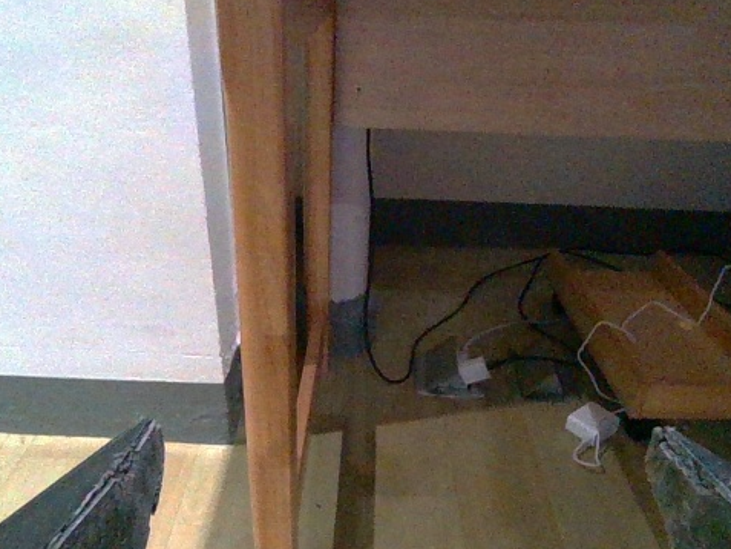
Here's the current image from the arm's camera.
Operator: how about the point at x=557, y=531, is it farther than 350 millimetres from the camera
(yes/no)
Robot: yes
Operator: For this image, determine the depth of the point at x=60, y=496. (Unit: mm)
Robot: ~76 millimetres
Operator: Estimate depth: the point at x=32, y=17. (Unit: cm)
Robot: ~59.9 centimetres
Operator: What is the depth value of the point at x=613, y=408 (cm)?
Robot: ~101.2 centimetres
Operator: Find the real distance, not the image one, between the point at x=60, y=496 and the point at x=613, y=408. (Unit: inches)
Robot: ~41.6 inches
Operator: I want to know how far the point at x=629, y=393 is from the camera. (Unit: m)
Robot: ~0.848 metres
